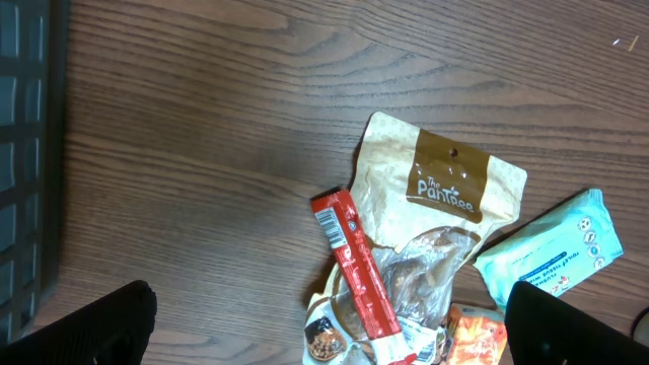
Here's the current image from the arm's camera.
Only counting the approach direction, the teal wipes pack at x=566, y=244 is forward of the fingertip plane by 16.9 centimetres.
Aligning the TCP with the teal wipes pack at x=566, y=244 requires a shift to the right.
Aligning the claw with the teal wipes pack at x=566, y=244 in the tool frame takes 21.6 centimetres right and 10.7 centimetres down.
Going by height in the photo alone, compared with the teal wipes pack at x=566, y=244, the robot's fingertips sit lower.
